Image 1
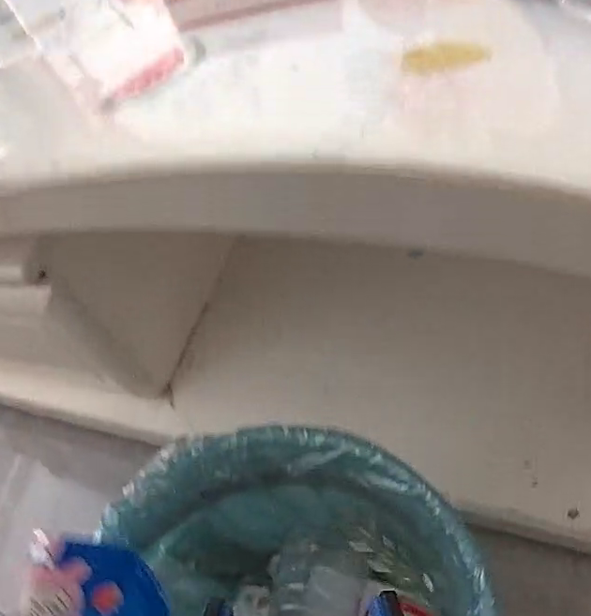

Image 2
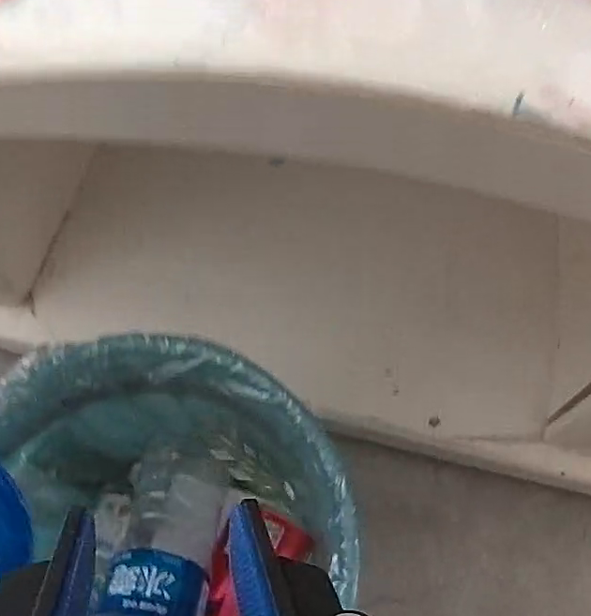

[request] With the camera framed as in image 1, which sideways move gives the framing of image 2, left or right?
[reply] Right.
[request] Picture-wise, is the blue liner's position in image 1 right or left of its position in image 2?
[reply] Right.
